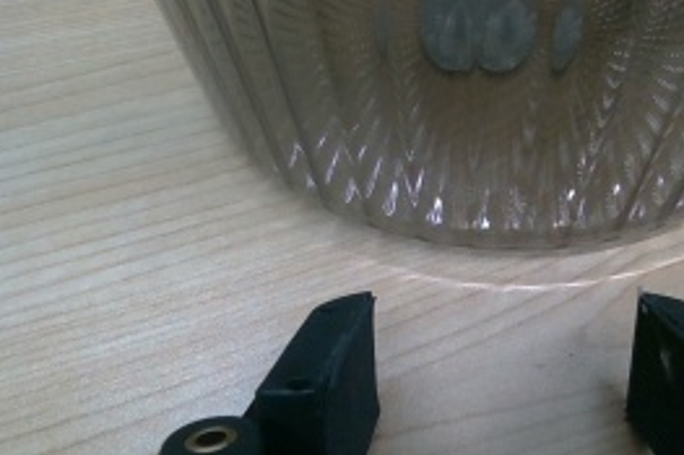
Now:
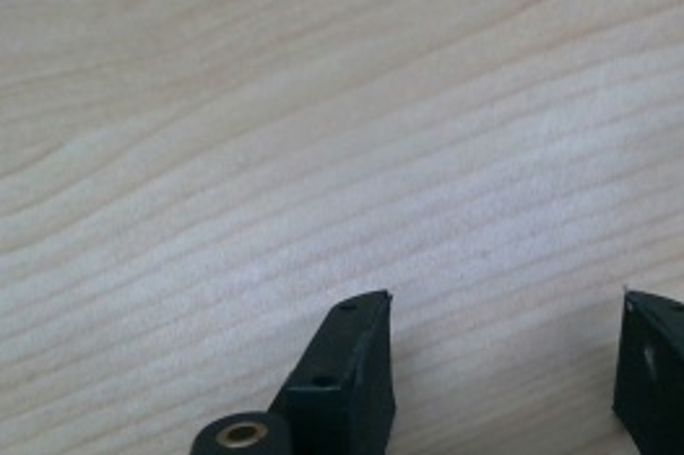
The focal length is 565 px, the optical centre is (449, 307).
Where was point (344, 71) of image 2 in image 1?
out of view
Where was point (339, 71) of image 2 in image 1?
out of view
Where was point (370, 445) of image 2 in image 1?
on the gripper
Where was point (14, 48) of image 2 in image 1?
out of view
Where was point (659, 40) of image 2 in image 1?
out of view
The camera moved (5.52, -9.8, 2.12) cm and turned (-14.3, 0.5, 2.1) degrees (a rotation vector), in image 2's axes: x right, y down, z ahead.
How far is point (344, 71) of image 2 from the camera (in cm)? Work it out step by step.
Match in image 1: out of view, so can't triangulate
Estimated depth ≈ 13.2 cm
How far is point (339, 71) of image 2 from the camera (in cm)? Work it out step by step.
Match in image 1: out of view, so can't triangulate
Estimated depth ≈ 13.2 cm
